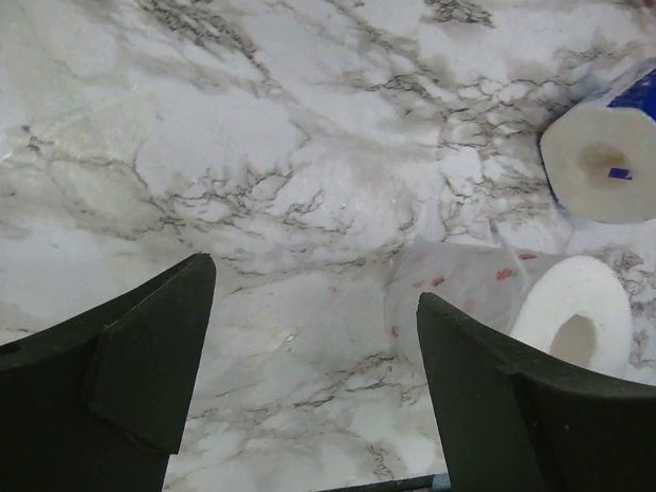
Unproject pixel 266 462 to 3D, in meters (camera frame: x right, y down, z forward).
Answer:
(-0.043, 0.150, 0.282)

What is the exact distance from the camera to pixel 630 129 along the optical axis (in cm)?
29.6

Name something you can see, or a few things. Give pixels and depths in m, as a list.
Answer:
- roll (563, 308): 0.225 m

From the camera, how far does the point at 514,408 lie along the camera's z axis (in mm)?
74

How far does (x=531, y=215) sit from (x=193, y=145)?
0.965 ft

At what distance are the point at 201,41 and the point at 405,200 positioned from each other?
0.174 meters

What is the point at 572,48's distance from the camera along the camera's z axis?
38.1 cm

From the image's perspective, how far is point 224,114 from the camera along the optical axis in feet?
0.838

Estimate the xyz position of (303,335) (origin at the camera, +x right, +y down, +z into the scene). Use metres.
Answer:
(-0.017, 0.062, 0.287)

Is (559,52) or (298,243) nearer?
(298,243)

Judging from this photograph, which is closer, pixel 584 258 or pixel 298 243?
pixel 584 258

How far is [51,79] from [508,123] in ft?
1.083

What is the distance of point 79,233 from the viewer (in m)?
0.227

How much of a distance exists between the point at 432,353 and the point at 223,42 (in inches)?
8.75

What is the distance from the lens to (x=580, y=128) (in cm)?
32.6

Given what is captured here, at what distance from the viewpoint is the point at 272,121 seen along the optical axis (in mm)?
268

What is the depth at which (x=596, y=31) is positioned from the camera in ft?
1.287

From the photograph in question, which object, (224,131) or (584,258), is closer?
(584,258)
